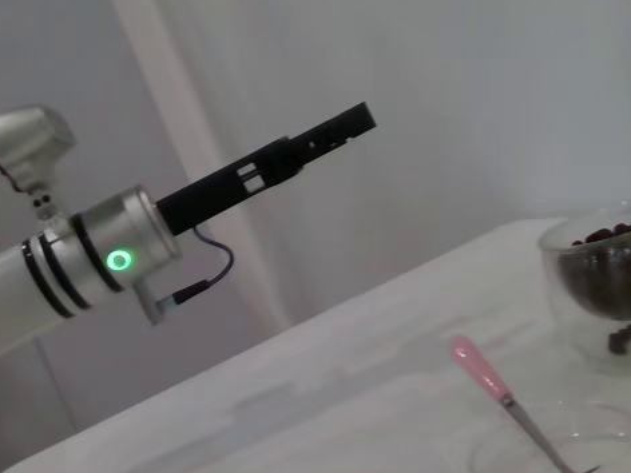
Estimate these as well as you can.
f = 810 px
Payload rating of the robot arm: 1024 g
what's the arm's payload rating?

The robot arm's payload rating is 1024 g.

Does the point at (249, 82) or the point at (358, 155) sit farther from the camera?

point at (249, 82)

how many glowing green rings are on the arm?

Just one

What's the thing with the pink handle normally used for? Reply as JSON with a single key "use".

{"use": "eating, scooping or stirring food"}

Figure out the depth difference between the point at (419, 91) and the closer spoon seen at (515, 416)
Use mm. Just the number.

573

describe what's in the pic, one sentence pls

A robot arm with a black gripper reaches over a white surface that has a pink-handled utensil resting on a clear glass dish and a glass bowl of dark contents at the right edge.

